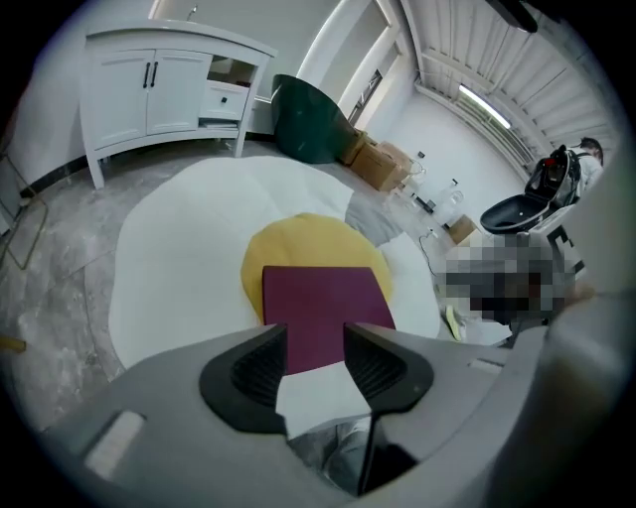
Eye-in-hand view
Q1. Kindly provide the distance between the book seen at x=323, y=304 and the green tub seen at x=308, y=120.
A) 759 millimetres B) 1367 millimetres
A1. B

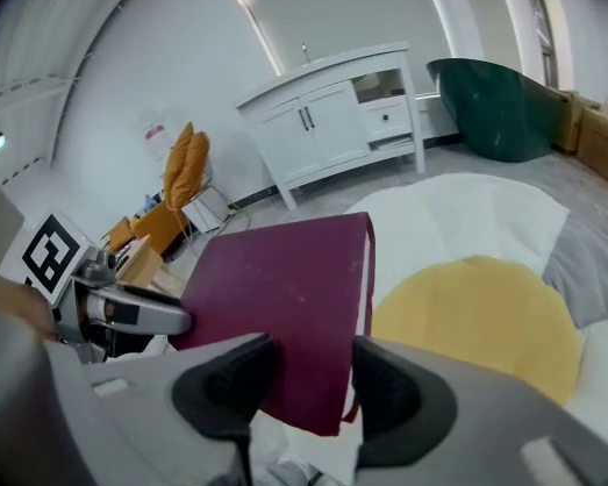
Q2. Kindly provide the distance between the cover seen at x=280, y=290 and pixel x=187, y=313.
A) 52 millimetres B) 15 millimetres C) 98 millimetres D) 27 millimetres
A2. C

